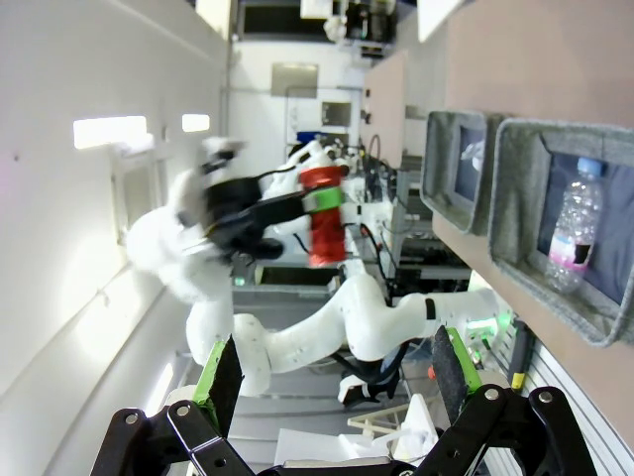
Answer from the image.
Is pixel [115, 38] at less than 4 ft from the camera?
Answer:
No
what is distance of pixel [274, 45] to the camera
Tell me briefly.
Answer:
That's 17.9 ft.
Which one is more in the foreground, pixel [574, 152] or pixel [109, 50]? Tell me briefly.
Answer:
Pixel [574, 152] is closest.
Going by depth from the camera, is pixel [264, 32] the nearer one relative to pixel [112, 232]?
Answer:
No
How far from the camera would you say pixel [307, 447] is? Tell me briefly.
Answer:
Looks like 3.6 ft.
